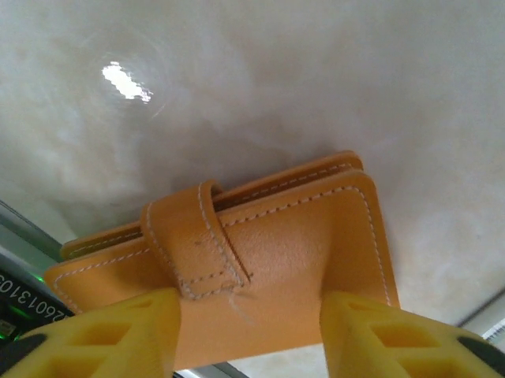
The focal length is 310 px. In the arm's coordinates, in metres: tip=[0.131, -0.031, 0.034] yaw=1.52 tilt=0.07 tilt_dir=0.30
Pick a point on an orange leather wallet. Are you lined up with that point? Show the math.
Orange leather wallet: pixel (284, 252)
Going straight down, the gripper lands at: (249, 293)
Gap right in the picture ≈ 0.010 m
Gap up in the picture ≈ 0.017 m
Picture right, in the arm's axes = (cos(yaw), sin(yaw)) = (cos(1.52), sin(1.52)) = (0.051, 0.999)
Picture up, in the arm's axes = (-sin(yaw), cos(yaw)) = (-0.999, 0.051)
Move = gap right · picture right + gap up · picture up = 0.010 · (0.051, 0.999) + 0.017 · (-0.999, 0.051) = (-0.016, 0.011) m
Target = tip + move = (0.131, -0.031) + (-0.016, 0.011) = (0.115, -0.020) m
Distance to move = √((-0.016)² + 0.011²) = 0.019 m
Lined up (within 0.02 m)? 0.019 < 0.02, so yes
